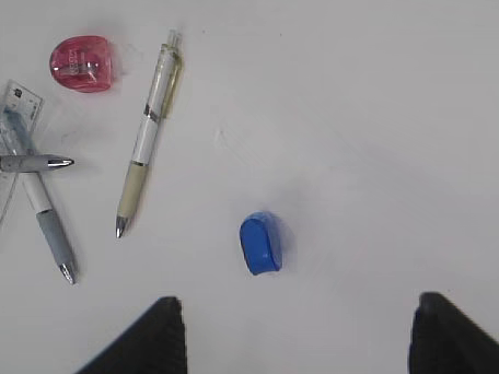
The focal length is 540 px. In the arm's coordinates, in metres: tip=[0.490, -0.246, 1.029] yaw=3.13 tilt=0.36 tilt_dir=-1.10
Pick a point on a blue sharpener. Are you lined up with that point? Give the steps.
Blue sharpener: pixel (259, 237)
Spot straight below the gripper: (349, 198)
Gap right in the image ≈ -0.054 m
Gap up in the image ≈ -0.022 m
Image right, in the arm's axes = (cos(yaw), sin(yaw)) = (cos(3.13), sin(3.13)) = (-1.000, 0.012)
Image up, in the arm's axes = (-sin(yaw), cos(yaw)) = (-0.012, -1.000)
Move = gap right × image right + gap up × image up = -0.054 × (-1.000, 0.012) + (-0.022) × (-0.012, -1.000) = (0.054, 0.021) m
Target = tip + move = (0.490, -0.246) + (0.054, 0.021) = (0.544, -0.225) m
Length of the move = √(0.054² + 0.021²) = 0.058 m
Lined up (within 0.02 m)? 0.058 ≥ 0.02, so no
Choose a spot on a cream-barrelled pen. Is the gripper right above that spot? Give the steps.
Cream-barrelled pen: pixel (167, 70)
Spot straight below the gripper: (349, 198)
Gap right in the image ≈ -0.126 m
Gap up in the image ≈ 0.087 m
Image right, in the arm's axes = (cos(yaw), sin(yaw)) = (cos(3.13), sin(3.13)) = (-1.000, 0.012)
Image up, in the arm's axes = (-sin(yaw), cos(yaw)) = (-0.012, -1.000)
Move = gap right × image right + gap up × image up = -0.126 × (-1.000, 0.012) + 0.087 × (-0.012, -1.000) = (0.125, -0.089) m
Target = tip + move = (0.490, -0.246) + (0.125, -0.089) = (0.615, -0.335) m
Length of the move = √(0.125² + (-0.089)²) = 0.153 m
Lined up (within 0.02 m)? 0.153 ≥ 0.02, so no
